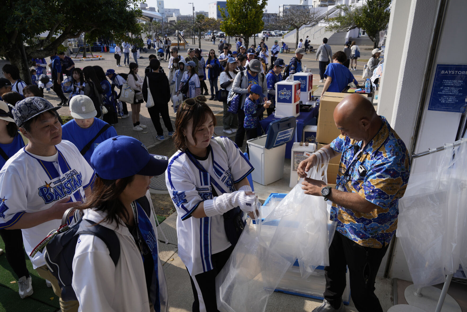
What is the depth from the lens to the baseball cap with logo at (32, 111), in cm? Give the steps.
Opposite edges: (18, 126), (59, 107)
Real size across the view: about 23.9 cm
Size in the image = sqrt((59 - 18)^2 + (126 - 107)^2) = 45 px
Focal length: about 320 px
Distance = focal length * real size / size in the image = 320 * 23.9 / 45 = 170.0 cm
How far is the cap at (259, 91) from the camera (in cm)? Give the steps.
Opposite edges: (250, 89), (265, 95)
Real size across the view: about 25.5 cm
Size in the image = sqrt((265 - 250)^2 + (95 - 89)^2) = 16 px
Distance = focal length * real size / size in the image = 320 * 25.5 / 16 = 510.0 cm
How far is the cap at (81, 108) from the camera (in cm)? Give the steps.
Opposite edges: (69, 107), (95, 107)
Real size across the view: about 19.6 cm
Size in the image = 95 - 69 = 26 px
Distance = focal length * real size / size in the image = 320 * 19.6 / 26 = 241.2 cm
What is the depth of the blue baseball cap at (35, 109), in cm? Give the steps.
Opposite edges: (18, 126), (60, 107)
Real size across the view: about 24.0 cm
Size in the image = sqrt((60 - 18)^2 + (126 - 107)^2) = 46 px
Distance = focal length * real size / size in the image = 320 * 24.0 / 46 = 167.0 cm
